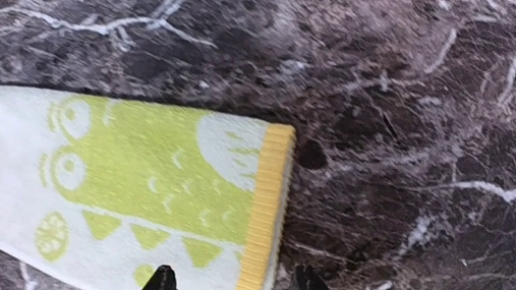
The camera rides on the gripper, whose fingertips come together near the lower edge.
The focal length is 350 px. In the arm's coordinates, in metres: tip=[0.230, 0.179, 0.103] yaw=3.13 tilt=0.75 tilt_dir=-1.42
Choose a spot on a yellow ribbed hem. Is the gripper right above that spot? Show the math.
Yellow ribbed hem: pixel (275, 164)
Where the gripper would land: (259, 248)
Error right in the picture ≈ 0.009 m
Error up in the picture ≈ 0.045 m
Picture right, in the arm's axes = (cos(yaw), sin(yaw)) = (cos(3.13), sin(3.13)) = (-1.000, 0.012)
Picture up, in the arm's axes = (-sin(yaw), cos(yaw)) = (-0.012, -1.000)
Move = error right × picture right + error up × picture up = 0.009 × (-1.000, 0.012) + 0.045 × (-0.012, -1.000) = (-0.010, -0.045) m
Target = tip + move = (0.230, 0.179) + (-0.010, -0.045) = (0.220, 0.134) m
Length of the move = √((-0.010)² + (-0.045)²) = 0.046 m
Lined up (within 0.02 m)? 0.046 ≥ 0.02, so no
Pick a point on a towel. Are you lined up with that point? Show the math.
Towel: pixel (101, 190)
Where the gripper would land: (259, 248)
Error right in the picture ≈ -0.100 m
Error up in the picture ≈ 0.031 m
Picture right, in the arm's axes = (cos(yaw), sin(yaw)) = (cos(3.13), sin(3.13)) = (-1.000, 0.012)
Picture up, in the arm's axes = (-sin(yaw), cos(yaw)) = (-0.012, -1.000)
Move = error right × picture right + error up × picture up = -0.100 × (-1.000, 0.012) + 0.031 × (-0.012, -1.000) = (0.100, -0.032) m
Target = tip + move = (0.230, 0.179) + (0.100, -0.032) = (0.330, 0.147) m
Length of the move = √(0.100² + (-0.032)²) = 0.105 m
Lined up (within 0.02 m)? 0.105 ≥ 0.02, so no
